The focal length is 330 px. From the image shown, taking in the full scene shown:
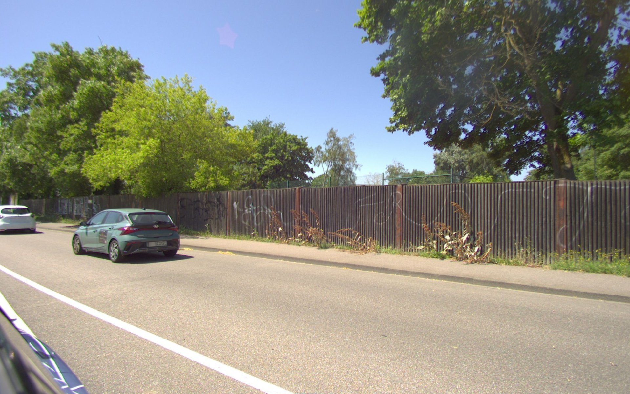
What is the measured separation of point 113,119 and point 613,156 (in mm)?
46094

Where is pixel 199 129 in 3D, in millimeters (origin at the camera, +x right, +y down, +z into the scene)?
(-5756, -3381, 17102)

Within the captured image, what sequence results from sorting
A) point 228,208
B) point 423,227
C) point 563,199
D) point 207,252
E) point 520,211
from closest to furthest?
1. point 563,199
2. point 520,211
3. point 423,227
4. point 207,252
5. point 228,208

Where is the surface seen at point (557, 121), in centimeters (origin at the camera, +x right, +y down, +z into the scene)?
(1071, -311, 1416)

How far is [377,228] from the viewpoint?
34.4 ft

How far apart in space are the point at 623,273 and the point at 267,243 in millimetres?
9989

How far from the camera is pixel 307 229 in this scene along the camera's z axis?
12.1 metres

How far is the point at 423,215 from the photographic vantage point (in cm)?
965

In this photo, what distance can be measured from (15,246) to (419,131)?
57.7ft

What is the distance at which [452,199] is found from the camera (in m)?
9.17

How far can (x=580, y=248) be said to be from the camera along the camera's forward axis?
24.9 feet

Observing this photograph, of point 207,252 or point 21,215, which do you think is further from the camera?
point 21,215

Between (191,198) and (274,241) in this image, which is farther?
(191,198)

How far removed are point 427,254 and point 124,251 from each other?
8.06m

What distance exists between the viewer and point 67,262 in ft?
29.5

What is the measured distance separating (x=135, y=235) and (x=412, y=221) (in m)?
7.63

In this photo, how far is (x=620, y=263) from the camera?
6970 millimetres

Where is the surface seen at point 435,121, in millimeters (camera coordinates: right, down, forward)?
(7158, -4075, 18615)

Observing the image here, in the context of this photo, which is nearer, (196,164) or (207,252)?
(207,252)

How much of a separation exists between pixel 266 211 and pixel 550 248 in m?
9.37

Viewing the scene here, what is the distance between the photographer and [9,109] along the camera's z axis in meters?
27.2

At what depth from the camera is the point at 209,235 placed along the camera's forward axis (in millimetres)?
15158

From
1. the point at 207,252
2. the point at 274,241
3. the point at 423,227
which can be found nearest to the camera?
the point at 423,227
